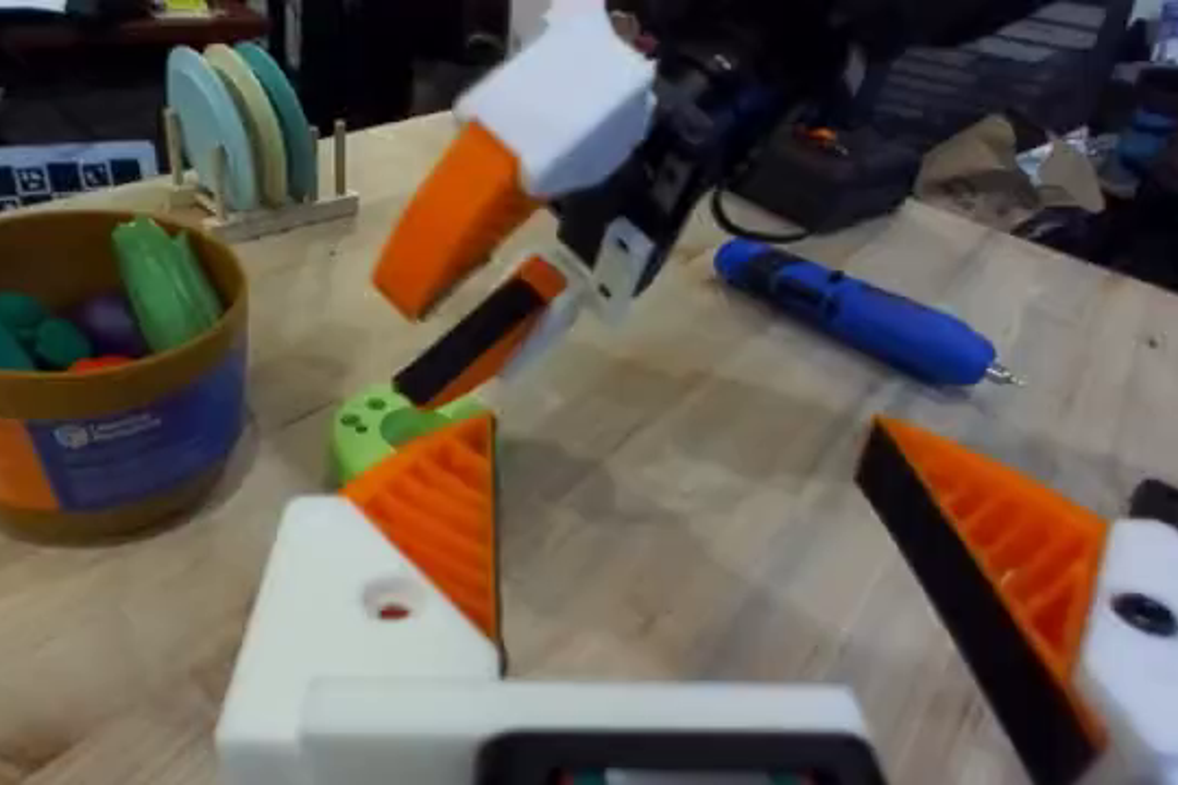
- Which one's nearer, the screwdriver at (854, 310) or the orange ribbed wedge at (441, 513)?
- The nearer one is the orange ribbed wedge.
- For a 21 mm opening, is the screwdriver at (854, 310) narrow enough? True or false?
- false
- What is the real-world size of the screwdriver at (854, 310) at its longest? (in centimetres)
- Approximately 23 cm.
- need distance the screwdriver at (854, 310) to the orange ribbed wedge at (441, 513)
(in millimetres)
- Straight line: 509 mm.
